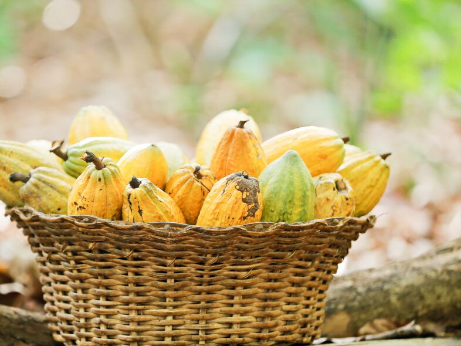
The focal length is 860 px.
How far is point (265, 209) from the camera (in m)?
1.255
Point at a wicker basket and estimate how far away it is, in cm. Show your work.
Location: (184, 280)
Endpoints: (43, 280), (328, 280)
Size in pixels = 328 - 43 = 285 px
Actual size ≈ 40.6 cm
Distance from the camera = focal length · actual size / size in pixels = 860 · 40.6 / 285 = 122.5 cm
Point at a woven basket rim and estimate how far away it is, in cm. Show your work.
Location: (183, 227)
Endpoints: (6, 211), (372, 224)
Size in pixels = √((372 - 6)² + (224 - 211)²) = 366 px
Actual size ≈ 50.1 cm
Distance from the camera = focal length · actual size / size in pixels = 860 · 50.1 / 366 = 117.7 cm
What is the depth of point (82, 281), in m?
1.247
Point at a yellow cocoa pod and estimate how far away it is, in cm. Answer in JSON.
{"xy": [7, 163], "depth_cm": 131.1}
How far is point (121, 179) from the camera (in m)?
1.240
